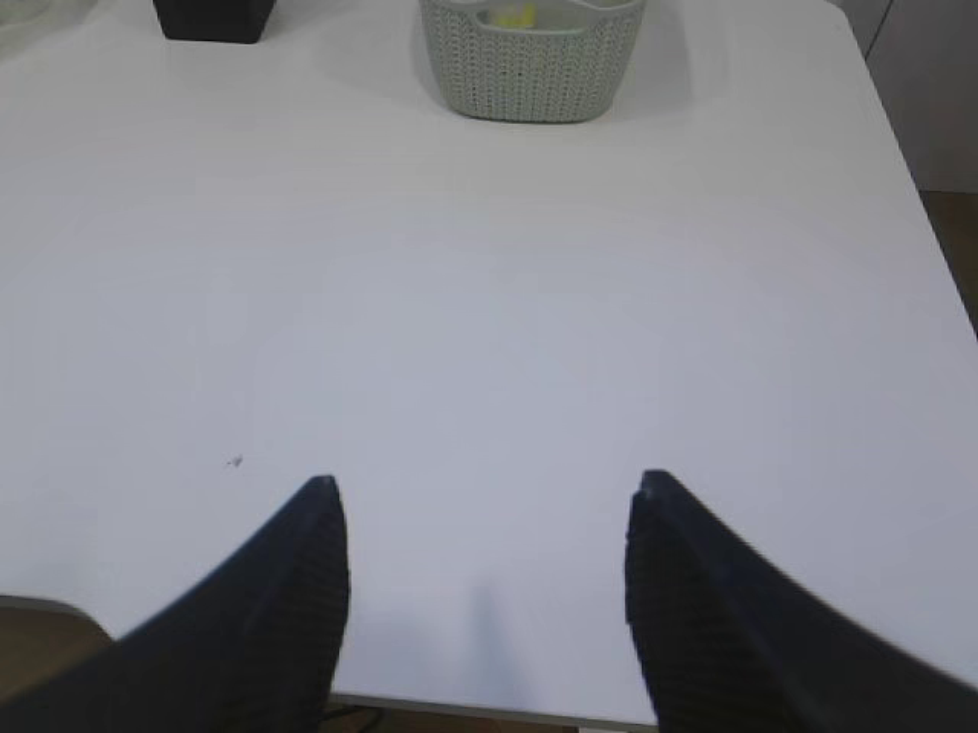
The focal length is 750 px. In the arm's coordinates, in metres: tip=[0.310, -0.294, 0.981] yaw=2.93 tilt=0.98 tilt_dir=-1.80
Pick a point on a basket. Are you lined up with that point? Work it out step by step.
Basket: pixel (511, 75)
Spot straight below the gripper: (464, 684)
Error right in the image ≈ 0.033 m
Error up in the image ≈ 0.367 m
Image right, in the arm's axes = (cos(yaw), sin(yaw)) = (cos(2.93), sin(2.93)) = (-0.978, 0.210)
Image up, in the arm's axes = (-sin(yaw), cos(yaw)) = (-0.210, -0.978)
Move = error right × image right + error up × image up = 0.033 × (-0.978, 0.210) + 0.367 × (-0.210, -0.978) = (-0.109, -0.352) m
Target = tip + move = (0.310, -0.294) + (-0.109, -0.352) = (0.201, -0.646) m
Distance to move = √((-0.109)² + (-0.352)²) = 0.368 m
Lined up (within 0.02 m)? 0.368 ≥ 0.02, so no
